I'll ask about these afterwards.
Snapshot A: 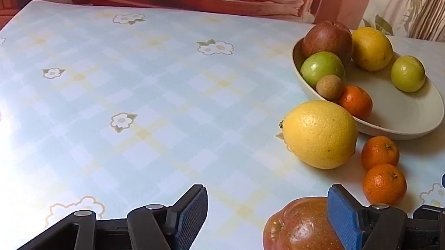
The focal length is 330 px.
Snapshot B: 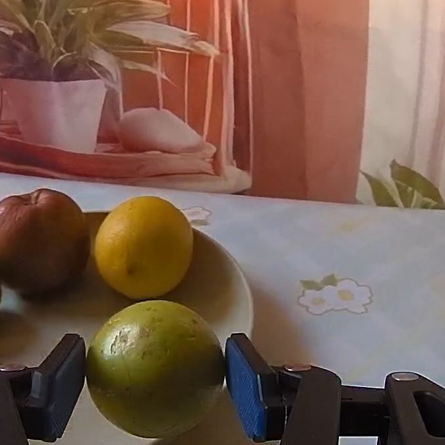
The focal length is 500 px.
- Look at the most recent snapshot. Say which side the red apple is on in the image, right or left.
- left
